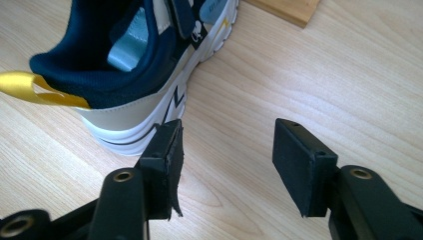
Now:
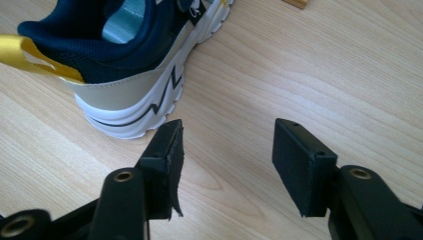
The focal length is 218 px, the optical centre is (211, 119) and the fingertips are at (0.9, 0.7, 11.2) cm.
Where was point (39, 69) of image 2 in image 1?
[48, 101]
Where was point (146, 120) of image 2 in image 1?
[149, 138]
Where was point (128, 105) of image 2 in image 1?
[132, 125]
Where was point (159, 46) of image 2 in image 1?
[161, 71]
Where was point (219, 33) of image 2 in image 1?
[221, 51]
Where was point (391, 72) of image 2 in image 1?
[392, 92]
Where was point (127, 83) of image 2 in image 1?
[130, 107]
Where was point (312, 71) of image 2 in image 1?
[312, 90]
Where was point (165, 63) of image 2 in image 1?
[167, 85]
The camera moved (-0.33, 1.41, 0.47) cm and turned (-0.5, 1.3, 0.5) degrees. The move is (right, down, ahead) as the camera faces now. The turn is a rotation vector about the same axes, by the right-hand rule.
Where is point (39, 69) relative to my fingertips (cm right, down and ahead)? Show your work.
Match in image 1: (48, 101)
Lens distortion: small
Corrected for the turn = (48, 101) rotated by (0.5, -1.3, -0.5) degrees = (40, 100)
Shift in y = 100 - 69 = 31 px
Pixels from centre = 100 - 119 = -19 px
Depth = (focal length * move down - pixels from centre * move ahead) / shift = (218 * 1.41 - (-19) * 0.47) / 31 = (307.38 - (-8.93)) / 31 = 316.31 / 31 = 10.2 cm
Right of the camera: about -8.2 cm
Down from the camera: about -2.4 cm
Offset = (right, down, depth) - fingertips = (-8.2, -2.4, 10.2) - (0.9, 0.7, 11.2) = (-9.1, -3.1, -1.0) cm
If I closed now, would that point be between the fingertips? no
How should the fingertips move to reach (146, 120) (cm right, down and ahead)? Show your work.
Match in image 1: (149, 138)
Lens distortion: small
Corrected for the turn = (149, 138) rotated by (0.5, -1.3, -0.5) degrees = (144, 137)
Shift in y = 137 - 120 = 17 px
Pixels from centre = 137 - 119 = 18 px
Depth = (focal length * move down - pixels from centre * move ahead) / shift = (218 * 1.41 - 18 * 0.47) / 17 = (307.38 - 8.46) / 17 = 298.92 / 17 = 17.6 cm
Right of the camera = (x - centre x) * depth / focal length = (146 - 211) * 17.6 / 218 = -5.2 cm
Down from the camera = (y - centre y) * depth / focal length = (120 - 119) * 17.6 / 218 = 0.1 cm
Offset = (right, down, depth) - fingertips = (-5.2, 0.1, 17.6) - (0.9, 0.7, 11.2) = (-6.1, -0.6, 6.4) cm
If I closed now, would that point be between the fingertips? no
